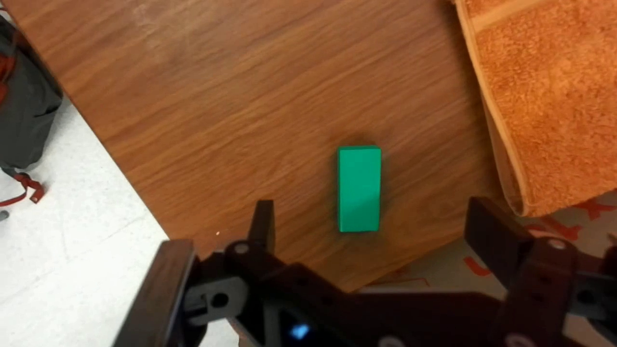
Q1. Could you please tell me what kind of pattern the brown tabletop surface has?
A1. A wood grain pattern

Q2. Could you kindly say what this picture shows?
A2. The picture shows a gripper above a wood-grain surface with a green block on it and an orange cloth to the upper right.

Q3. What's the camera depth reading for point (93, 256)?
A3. 108.5 centimetres

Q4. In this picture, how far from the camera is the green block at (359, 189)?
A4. 26.1 centimetres

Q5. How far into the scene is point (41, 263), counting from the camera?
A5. 107.2 centimetres

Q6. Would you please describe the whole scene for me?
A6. A green rectangular block rests on a brown wood-grain surface, between the dark jaws of a gripper at the bottom of the view. A fuzzy orange cloth with a lighter border lies at the upper right, with a pale fabric with red markings visible below it. On the left, past the edge of the wood-grain surface, there is a whitish surface with a dark grey item that has reddish straps or cords.

